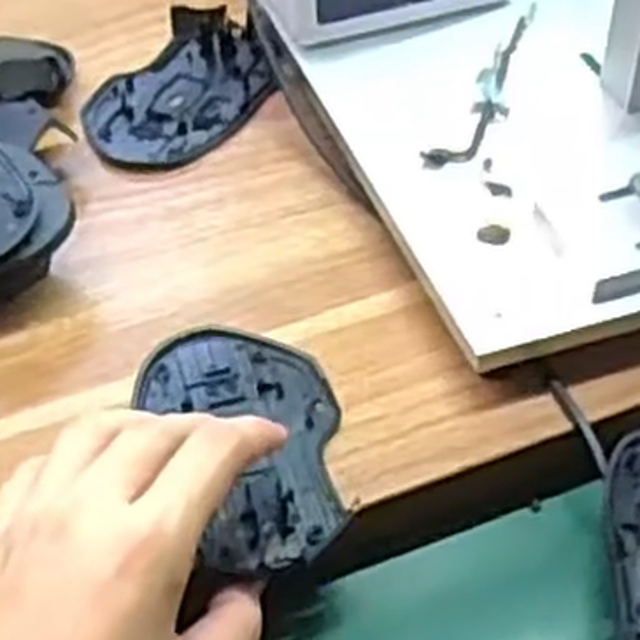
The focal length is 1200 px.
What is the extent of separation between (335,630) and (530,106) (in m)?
0.252

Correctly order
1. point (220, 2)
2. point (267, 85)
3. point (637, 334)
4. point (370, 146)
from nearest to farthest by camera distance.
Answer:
point (637, 334) < point (370, 146) < point (267, 85) < point (220, 2)

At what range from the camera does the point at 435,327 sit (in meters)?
0.469

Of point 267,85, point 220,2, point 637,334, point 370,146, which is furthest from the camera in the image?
point 220,2

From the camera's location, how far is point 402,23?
57.5 centimetres

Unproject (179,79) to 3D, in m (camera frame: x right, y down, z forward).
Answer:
(-0.069, -0.115, 0.595)

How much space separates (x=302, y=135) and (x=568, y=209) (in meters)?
0.141

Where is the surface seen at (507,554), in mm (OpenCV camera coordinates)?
(68, 85, 432)

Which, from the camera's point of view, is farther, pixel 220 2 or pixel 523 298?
pixel 220 2

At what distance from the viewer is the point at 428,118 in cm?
52.7

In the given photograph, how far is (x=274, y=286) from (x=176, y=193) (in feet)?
0.245

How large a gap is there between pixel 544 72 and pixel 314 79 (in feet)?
0.336

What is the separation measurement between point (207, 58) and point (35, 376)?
0.706 feet

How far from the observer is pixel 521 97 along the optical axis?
0.545 meters

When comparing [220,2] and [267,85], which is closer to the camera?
[267,85]

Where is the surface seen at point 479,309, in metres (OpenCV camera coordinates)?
(0.058, -0.003, 0.444)

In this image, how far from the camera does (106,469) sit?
35.4 cm

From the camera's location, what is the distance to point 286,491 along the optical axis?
1.353ft

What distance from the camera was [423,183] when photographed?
0.496 meters

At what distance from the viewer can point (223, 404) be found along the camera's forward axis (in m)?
0.443

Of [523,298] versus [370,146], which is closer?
[523,298]

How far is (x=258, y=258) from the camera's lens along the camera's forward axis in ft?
1.668

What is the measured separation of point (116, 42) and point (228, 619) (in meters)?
0.348
